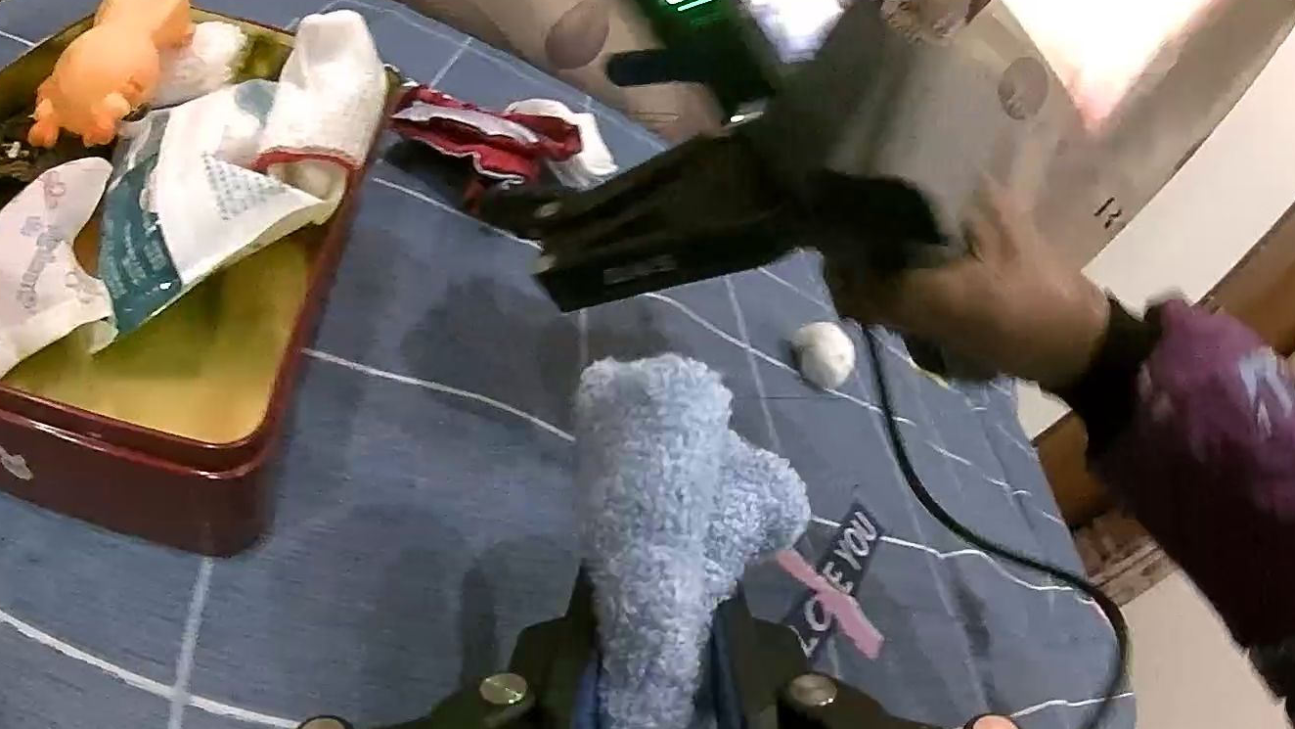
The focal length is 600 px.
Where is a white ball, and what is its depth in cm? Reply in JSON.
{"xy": [824, 353], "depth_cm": 38.9}
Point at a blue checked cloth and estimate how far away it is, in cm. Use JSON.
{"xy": [432, 343], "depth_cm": 22.4}
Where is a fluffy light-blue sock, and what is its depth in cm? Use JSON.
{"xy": [667, 480], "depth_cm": 9.7}
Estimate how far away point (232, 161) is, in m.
0.15
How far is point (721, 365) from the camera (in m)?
0.35
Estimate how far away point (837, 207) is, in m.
0.14
